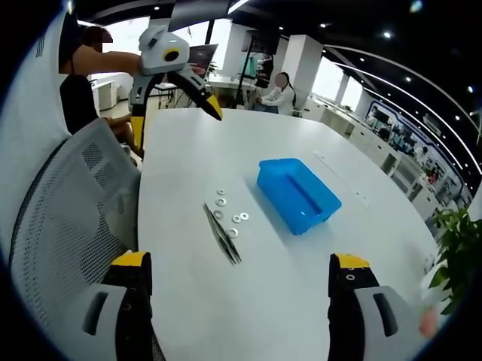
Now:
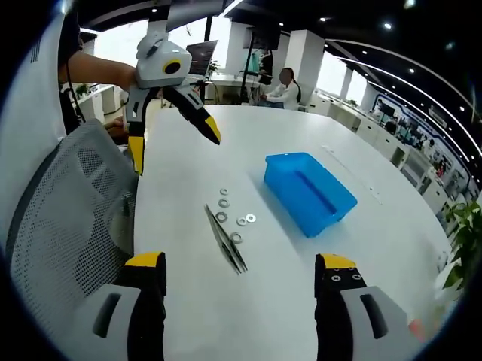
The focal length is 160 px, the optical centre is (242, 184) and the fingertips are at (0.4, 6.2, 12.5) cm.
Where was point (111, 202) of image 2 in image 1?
[110, 195]
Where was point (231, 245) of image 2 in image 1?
[227, 239]
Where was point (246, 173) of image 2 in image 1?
[240, 176]
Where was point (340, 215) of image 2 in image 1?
[325, 216]
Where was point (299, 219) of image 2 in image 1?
[288, 218]
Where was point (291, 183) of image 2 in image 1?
[282, 187]
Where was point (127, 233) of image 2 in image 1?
[128, 227]
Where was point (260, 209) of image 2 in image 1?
[253, 208]
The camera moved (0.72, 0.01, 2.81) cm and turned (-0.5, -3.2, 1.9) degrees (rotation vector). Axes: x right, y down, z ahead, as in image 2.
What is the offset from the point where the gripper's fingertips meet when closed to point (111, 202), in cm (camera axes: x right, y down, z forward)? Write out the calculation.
In image 1: (110, 195)
Lens distortion: too large to triangulate
Depth: about 20.3 cm
Right of the camera: about -22.3 cm
Down from the camera: about 3.2 cm
From the fingertips = (right, down, depth) - fingertips = (-22.3, 3.2, 20.3) - (0.4, 6.2, 12.5) = (-22.7, -3.0, 7.8) cm
Between the fingers? no
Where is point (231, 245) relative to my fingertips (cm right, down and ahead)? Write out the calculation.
In image 1: (227, 239)
Lens distortion: small
Without the rotation = (227, 239) rotated by (0.5, 3.2, -1.9) degrees = (238, 238)
Parallax in x = 238 - 231 = 7 px, too small to triangulate
Depth: about 21.2 cm
Right of the camera: about -1.5 cm
Down from the camera: about 8.6 cm
From the fingertips = (right, down, depth) - fingertips = (-1.5, 8.6, 21.2) - (0.4, 6.2, 12.5) = (-1.9, 2.4, 8.7) cm
Between the fingers? no
